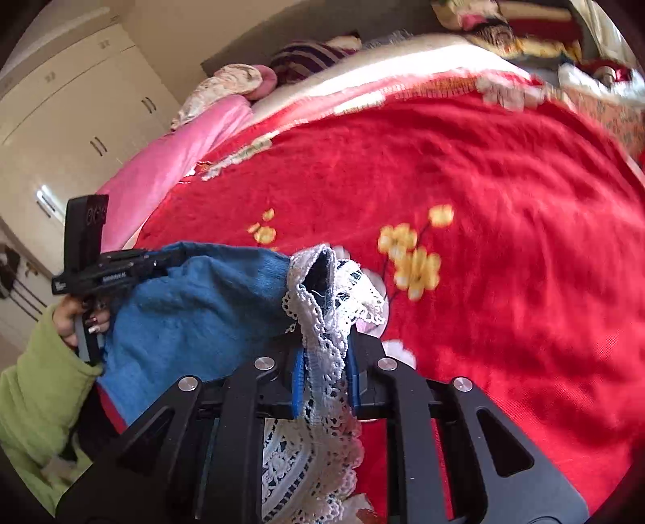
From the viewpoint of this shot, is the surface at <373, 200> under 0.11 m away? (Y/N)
N
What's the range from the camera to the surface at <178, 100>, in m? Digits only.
2.191
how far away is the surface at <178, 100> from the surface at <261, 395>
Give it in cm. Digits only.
335.5
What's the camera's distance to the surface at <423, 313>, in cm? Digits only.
12.7
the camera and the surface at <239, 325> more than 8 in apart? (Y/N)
N
